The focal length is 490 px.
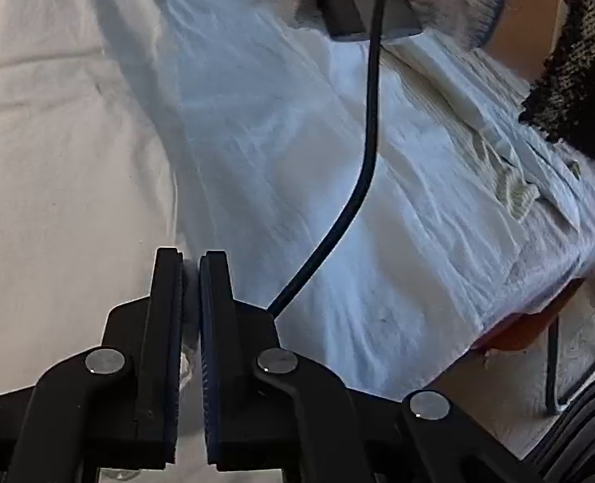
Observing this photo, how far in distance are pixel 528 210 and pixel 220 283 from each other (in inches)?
15.81

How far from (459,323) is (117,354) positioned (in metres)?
0.229

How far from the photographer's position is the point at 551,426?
0.871 meters

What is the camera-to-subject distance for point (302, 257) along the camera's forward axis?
23.7cm

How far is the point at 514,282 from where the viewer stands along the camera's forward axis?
347 millimetres

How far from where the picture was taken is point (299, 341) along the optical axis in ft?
0.687

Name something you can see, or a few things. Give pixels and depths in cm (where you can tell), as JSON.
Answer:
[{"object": "white garment", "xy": [66, 84], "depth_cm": 16.4}, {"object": "black cable", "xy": [369, 115]}]

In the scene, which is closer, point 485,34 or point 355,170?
point 485,34

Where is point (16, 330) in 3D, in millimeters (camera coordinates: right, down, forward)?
(-85, 32, 135)

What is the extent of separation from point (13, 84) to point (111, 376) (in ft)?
0.508

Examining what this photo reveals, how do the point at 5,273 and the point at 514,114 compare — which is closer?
the point at 5,273

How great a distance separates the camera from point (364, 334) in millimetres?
238

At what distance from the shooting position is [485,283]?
1.044 feet

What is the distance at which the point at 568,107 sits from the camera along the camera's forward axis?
204mm

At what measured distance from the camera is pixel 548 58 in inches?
7.84

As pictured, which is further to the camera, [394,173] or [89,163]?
[394,173]

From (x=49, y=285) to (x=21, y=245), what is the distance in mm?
20

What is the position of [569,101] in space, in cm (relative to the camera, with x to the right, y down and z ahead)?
(13.2, -5.7, 20.1)
